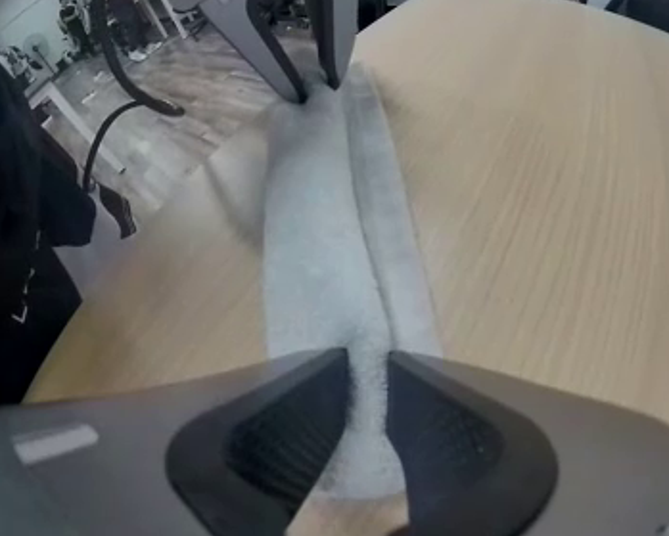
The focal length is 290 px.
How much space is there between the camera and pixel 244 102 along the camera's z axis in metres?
1.65

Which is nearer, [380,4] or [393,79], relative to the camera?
[393,79]

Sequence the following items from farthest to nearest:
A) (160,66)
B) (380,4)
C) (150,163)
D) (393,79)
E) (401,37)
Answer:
(160,66), (150,163), (380,4), (401,37), (393,79)

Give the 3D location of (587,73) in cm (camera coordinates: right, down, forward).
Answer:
(22.7, -16.7, 16.3)

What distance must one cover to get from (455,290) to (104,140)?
2.99m

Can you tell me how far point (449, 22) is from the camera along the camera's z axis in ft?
0.78

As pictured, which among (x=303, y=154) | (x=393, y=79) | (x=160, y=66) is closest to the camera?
(x=303, y=154)

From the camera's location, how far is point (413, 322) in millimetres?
139

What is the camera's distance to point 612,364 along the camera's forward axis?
0.10 meters

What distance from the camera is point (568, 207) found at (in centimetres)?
13.1

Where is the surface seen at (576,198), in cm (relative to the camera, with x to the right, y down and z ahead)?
(14.0, -3.6, 13.1)

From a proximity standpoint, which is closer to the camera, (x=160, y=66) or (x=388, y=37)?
(x=388, y=37)

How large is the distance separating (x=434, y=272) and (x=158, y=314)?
164 millimetres

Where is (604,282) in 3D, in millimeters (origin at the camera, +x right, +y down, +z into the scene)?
(134, 14, 112)

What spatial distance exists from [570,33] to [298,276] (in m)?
0.38

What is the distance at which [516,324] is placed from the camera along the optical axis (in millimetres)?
120

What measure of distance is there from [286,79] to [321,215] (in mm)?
106

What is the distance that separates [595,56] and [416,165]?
9.82 inches

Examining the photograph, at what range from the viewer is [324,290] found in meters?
0.15

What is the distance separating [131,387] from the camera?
15.6cm

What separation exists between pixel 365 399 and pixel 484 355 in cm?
5.5

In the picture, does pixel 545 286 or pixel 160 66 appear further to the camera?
pixel 160 66

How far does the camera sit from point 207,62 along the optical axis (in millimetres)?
2154
